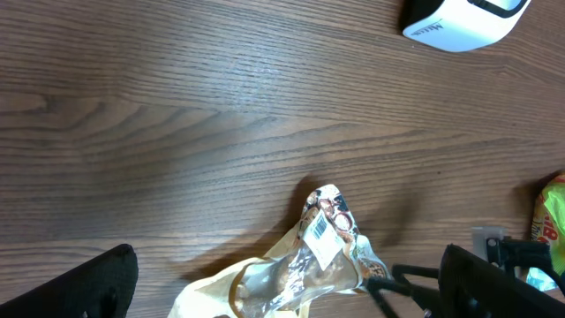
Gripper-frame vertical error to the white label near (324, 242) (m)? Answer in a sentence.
The up/down offset of the white label near (324, 242) from the tool axis, in the gripper's own frame, is 0.128 m down.
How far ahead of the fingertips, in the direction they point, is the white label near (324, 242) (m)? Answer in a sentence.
The fingertips would draw level with the white label near (324, 242) after a forward move of 0.151 m.
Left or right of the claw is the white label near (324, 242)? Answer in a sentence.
Horizontally, the white label near (324, 242) is offset from the gripper to the right.
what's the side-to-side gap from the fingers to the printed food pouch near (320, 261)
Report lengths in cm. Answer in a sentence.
I need to move sideways to line up with the printed food pouch near (320, 261), and the move is 3.7 cm right.
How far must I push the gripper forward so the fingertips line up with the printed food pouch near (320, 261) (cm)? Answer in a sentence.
The axial distance from the jaws to the printed food pouch near (320, 261) is 14.1 cm.
